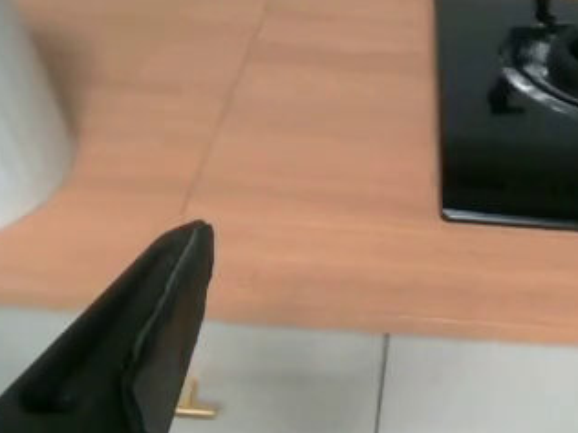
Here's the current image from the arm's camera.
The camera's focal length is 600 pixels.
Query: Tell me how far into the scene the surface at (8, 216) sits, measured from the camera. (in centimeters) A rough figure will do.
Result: It's about 47 centimeters away.
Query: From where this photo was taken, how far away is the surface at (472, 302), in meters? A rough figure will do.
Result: Depth: 0.41 meters.
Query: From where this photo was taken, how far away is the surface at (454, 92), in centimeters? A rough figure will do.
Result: The camera is 57 centimeters from the surface at (454, 92).
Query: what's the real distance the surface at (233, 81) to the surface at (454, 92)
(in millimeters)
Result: I'd say 214 millimeters.
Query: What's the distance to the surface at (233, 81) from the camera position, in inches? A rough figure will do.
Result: I'd say 24 inches.
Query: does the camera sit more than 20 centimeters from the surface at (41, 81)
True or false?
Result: true
